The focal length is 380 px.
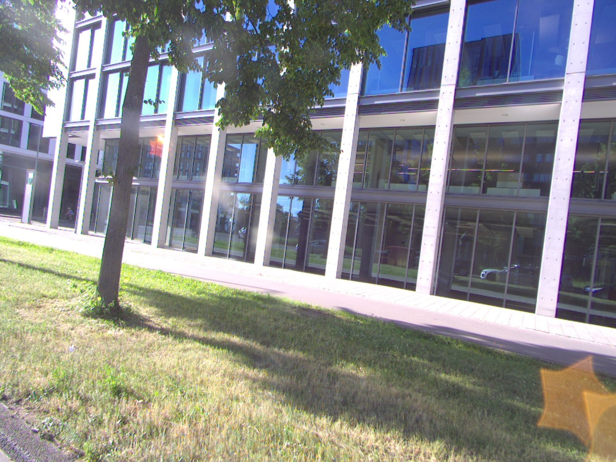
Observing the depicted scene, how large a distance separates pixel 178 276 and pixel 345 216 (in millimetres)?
7093

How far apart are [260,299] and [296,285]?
3446mm

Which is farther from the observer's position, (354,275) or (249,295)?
(354,275)

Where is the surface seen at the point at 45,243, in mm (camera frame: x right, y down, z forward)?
(-11905, 557, 17172)

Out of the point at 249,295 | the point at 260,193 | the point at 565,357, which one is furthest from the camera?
the point at 260,193

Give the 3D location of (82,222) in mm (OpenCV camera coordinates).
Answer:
(-14993, -554, 25277)

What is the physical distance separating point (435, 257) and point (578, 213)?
4.90 metres

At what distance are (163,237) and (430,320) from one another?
1677cm

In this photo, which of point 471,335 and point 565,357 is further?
point 471,335

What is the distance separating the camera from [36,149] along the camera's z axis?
141ft

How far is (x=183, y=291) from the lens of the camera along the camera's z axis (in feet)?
27.7

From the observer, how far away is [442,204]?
44.9 ft

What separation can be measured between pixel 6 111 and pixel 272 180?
4023 centimetres

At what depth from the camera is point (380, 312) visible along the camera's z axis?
30.4 feet

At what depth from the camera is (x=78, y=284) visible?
7.48 m

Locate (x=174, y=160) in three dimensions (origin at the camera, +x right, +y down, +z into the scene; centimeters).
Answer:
(-756, -385, 2171)

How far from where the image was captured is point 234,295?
912 centimetres

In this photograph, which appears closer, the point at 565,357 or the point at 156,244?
the point at 565,357

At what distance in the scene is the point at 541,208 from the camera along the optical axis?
44.2ft

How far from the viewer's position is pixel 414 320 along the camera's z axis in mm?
8695

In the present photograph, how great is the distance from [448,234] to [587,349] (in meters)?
9.15

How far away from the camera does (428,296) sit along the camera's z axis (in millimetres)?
13115

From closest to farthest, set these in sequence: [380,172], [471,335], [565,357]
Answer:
[565,357], [471,335], [380,172]
